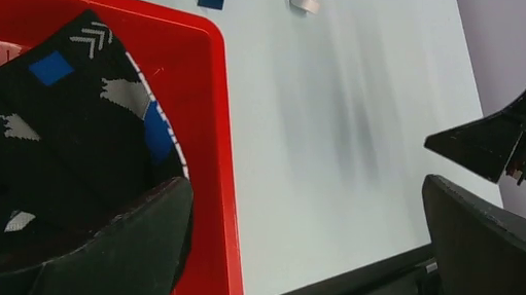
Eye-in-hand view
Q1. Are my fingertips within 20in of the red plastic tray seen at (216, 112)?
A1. Yes

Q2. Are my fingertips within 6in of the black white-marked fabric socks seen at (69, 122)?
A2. No

